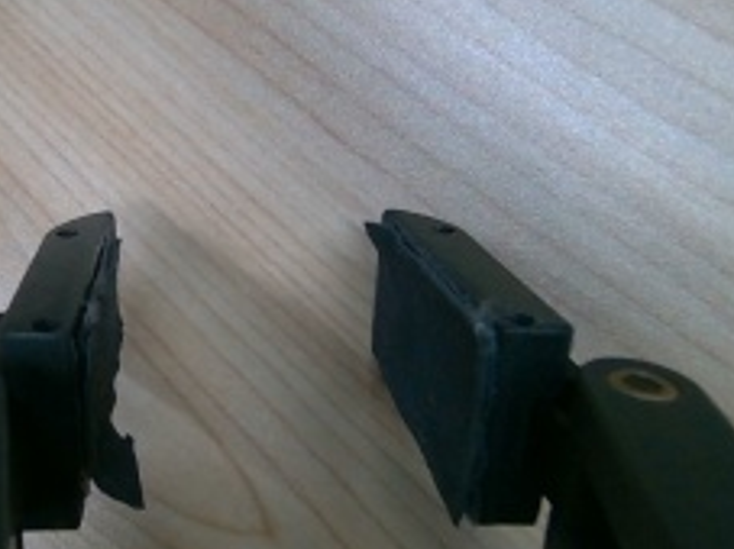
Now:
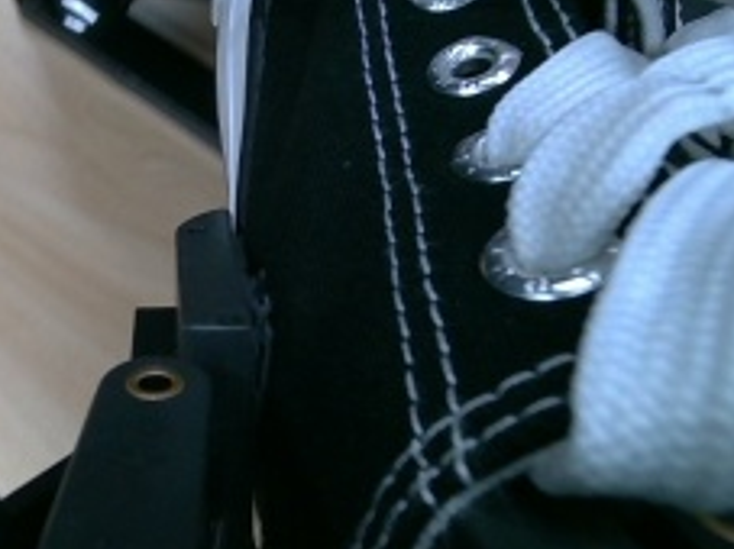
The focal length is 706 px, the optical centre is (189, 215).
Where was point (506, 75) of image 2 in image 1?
out of view
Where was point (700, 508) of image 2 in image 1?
out of view
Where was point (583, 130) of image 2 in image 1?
out of view
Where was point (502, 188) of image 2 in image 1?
out of view
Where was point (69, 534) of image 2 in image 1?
on the gripper
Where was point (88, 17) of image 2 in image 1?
out of view
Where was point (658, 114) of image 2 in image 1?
out of view
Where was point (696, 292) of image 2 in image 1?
out of view
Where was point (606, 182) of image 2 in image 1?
out of view
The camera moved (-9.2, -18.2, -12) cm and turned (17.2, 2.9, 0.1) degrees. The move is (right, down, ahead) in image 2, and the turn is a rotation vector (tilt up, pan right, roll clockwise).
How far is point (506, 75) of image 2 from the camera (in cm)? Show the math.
In image 1: out of view, so can't triangulate
Estimated depth ≈ 8.6 cm
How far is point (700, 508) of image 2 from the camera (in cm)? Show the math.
In image 1: out of view, so can't triangulate
Estimated depth ≈ 5.6 cm
